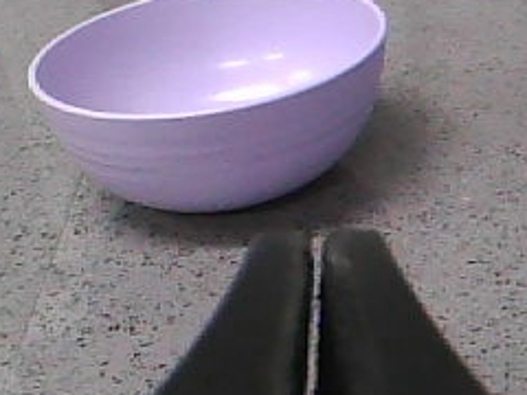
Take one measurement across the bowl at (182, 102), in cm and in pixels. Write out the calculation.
Actual size ≈ 11.5 cm
Edges: (48, 122), (378, 75)
Apparent size = √((378 - 48)² + (122 - 75)²) = 333 px
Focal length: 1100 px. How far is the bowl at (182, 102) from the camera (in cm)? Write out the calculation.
Distance = focal length · actual size / apparent size = 1100 · 11.5 / 333 = 38.0 cm
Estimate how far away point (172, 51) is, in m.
0.463
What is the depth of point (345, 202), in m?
0.402
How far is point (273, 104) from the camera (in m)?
0.353
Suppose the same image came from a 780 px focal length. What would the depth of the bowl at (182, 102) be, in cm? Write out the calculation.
Distance = focal length · actual size / apparent size = 780 · 11.5 / 333 = 26.9 cm
